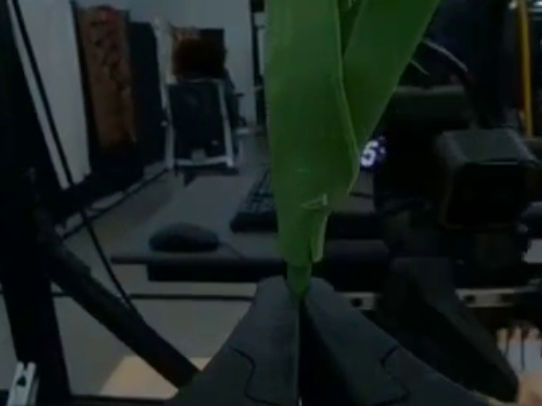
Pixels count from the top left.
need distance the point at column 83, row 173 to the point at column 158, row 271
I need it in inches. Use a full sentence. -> The distance of the point at column 83, row 173 from the point at column 158, row 271 is about 126.2 inches.
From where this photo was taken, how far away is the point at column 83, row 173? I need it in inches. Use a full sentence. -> The scene depth at the point at column 83, row 173 is 150.5 inches.
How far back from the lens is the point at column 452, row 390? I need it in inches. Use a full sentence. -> Seen from the camera, the point at column 452, row 390 lies at a depth of 2.5 inches.
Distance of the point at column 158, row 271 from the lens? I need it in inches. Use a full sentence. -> In camera coordinates, the point at column 158, row 271 has a depth of 34.2 inches.
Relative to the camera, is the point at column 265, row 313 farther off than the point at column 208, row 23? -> no
